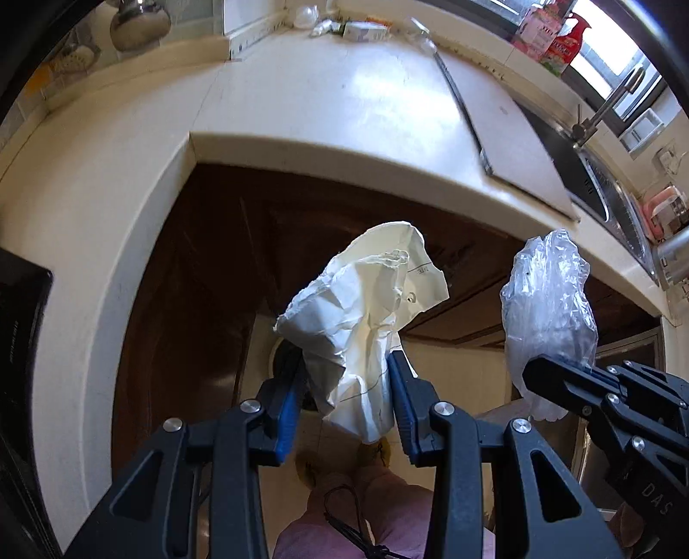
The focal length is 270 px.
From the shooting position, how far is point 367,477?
0.589 m

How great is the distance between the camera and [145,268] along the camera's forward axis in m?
0.188

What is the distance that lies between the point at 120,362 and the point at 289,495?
2.661 feet

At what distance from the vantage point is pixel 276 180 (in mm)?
237

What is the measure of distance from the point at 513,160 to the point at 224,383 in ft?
2.314

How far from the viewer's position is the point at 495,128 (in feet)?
0.846

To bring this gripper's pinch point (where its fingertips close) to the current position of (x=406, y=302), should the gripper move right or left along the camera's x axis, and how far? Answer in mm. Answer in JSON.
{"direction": "right", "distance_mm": 30}

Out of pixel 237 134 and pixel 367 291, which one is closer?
pixel 367 291

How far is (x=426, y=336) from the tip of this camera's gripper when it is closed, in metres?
0.757

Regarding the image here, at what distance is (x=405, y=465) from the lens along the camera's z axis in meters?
0.792

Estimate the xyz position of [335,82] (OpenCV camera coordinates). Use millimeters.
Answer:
(-8, -242, 237)

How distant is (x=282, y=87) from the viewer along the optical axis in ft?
0.714

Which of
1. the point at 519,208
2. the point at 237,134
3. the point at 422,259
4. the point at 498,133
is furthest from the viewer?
the point at 498,133

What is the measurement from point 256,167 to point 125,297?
16.0 centimetres

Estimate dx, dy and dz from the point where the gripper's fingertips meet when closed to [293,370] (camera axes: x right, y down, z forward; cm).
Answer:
(-1.9, -0.4, -3.2)

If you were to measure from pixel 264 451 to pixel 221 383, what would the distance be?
58.3 centimetres

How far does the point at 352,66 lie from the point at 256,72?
0.128 metres

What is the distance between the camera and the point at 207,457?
6.0 centimetres

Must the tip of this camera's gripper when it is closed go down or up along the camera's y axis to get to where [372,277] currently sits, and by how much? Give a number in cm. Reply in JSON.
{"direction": "up", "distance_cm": 4.0}

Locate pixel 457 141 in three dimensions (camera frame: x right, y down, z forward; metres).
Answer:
(0.123, -0.161, 0.232)

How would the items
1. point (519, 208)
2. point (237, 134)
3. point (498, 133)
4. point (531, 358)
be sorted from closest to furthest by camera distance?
point (531, 358) → point (237, 134) → point (519, 208) → point (498, 133)

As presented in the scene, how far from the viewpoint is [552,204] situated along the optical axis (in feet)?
0.745

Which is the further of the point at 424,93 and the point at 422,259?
the point at 424,93

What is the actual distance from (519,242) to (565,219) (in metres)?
0.082

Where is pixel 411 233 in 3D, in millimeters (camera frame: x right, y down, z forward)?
(34, -28, 124)

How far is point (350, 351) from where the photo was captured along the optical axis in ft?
0.323

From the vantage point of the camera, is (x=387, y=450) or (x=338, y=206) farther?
(x=387, y=450)
